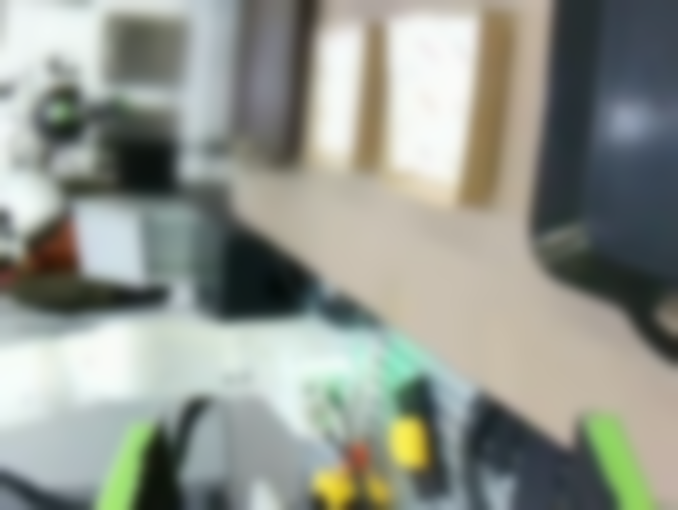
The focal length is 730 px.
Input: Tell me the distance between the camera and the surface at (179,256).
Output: 2.09 meters.
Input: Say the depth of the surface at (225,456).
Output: 4.67 meters.
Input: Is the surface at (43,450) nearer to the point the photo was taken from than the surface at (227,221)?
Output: No.
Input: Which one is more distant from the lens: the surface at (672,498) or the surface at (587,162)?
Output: The surface at (587,162).
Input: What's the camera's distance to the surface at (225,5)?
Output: 4.14 meters.
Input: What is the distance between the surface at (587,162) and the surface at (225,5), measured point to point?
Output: 4.07 meters.
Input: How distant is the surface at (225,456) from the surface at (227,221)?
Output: 3.14 meters.
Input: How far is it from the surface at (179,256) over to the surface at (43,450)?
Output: 2.68 meters.
